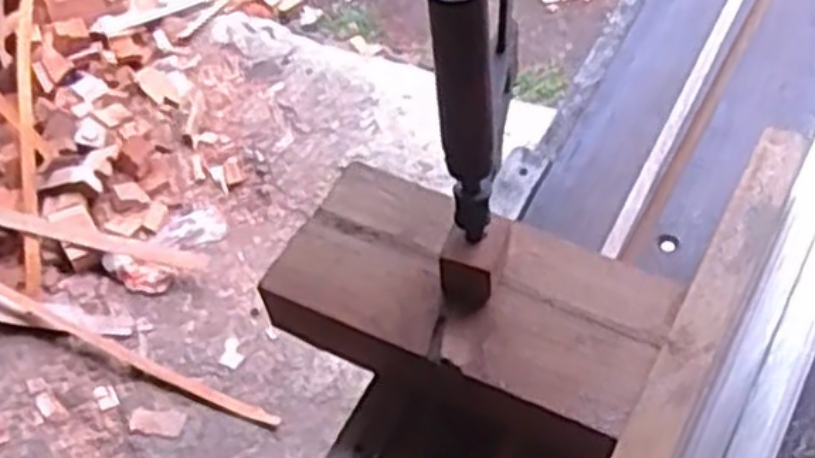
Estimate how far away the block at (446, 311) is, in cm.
61.6
